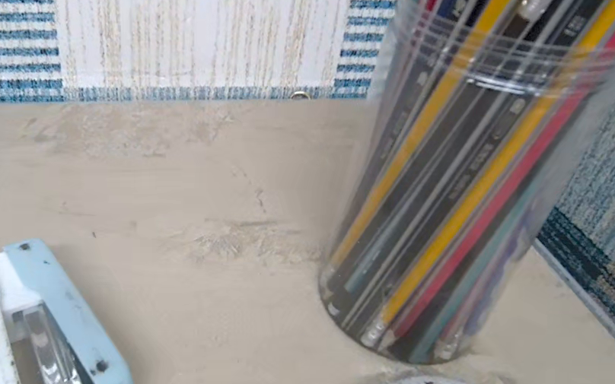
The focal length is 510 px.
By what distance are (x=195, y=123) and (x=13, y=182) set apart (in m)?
0.150

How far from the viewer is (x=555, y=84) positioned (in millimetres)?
193

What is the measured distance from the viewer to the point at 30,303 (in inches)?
8.32

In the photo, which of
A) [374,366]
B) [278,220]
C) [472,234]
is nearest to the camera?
[472,234]

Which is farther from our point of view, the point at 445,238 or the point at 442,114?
the point at 445,238

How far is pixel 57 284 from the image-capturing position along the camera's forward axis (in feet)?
0.716

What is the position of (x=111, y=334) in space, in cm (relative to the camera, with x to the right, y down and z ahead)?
(-9.7, 6.6, 23.8)

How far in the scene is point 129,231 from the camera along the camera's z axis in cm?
29.8

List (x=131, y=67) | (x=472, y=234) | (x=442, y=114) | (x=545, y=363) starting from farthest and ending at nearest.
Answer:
(x=131, y=67), (x=545, y=363), (x=472, y=234), (x=442, y=114)

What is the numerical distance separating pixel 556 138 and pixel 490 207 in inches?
1.23

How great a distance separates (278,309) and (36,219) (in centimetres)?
15.7

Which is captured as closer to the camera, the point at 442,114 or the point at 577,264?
the point at 442,114

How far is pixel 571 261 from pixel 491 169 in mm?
252

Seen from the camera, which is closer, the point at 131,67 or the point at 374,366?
the point at 374,366

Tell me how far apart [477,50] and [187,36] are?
32.0 centimetres

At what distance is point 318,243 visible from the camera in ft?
1.063

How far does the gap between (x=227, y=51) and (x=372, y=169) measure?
273mm

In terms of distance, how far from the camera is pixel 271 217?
13.19 inches

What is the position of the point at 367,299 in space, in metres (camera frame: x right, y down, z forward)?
(0.026, 0.049, 0.257)

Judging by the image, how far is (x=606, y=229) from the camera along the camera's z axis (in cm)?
39.9

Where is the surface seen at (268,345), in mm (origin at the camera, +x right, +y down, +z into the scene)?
(-21, 72, 255)

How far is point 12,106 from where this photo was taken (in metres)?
0.383

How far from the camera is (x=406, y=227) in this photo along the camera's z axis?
23.3 cm
